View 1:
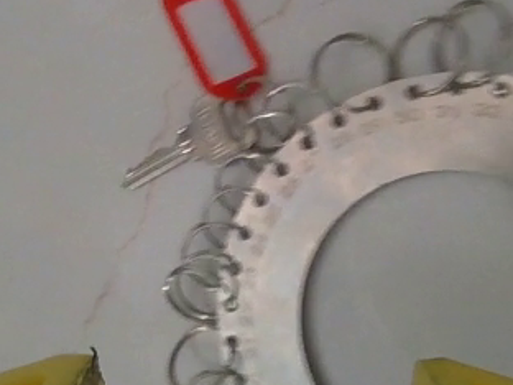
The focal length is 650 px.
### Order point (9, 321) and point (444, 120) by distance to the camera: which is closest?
Point (444, 120)

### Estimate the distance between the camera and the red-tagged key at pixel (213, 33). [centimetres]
21.1cm

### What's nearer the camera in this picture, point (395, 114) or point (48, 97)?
Point (395, 114)

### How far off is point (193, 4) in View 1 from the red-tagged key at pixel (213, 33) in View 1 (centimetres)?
1.3cm

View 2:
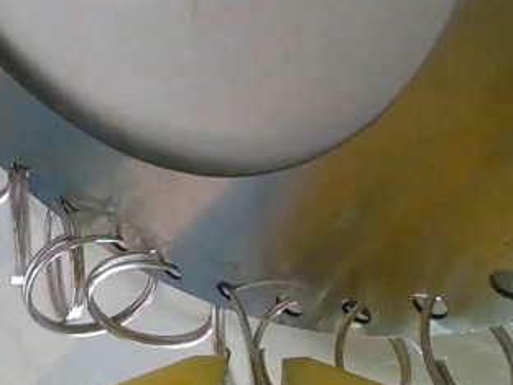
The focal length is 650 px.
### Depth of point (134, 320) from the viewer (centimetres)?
12.8cm

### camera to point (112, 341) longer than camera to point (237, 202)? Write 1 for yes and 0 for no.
1

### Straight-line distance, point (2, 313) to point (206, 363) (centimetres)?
11.2cm

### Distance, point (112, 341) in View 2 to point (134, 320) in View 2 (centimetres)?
2.3cm

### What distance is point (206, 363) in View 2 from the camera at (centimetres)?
8.8cm

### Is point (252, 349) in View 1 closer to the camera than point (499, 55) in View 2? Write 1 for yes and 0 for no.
0

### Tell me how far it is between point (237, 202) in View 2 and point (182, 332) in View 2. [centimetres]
4.4cm

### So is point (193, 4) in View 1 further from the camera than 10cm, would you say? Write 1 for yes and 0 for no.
1

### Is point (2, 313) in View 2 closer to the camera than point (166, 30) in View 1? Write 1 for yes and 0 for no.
1

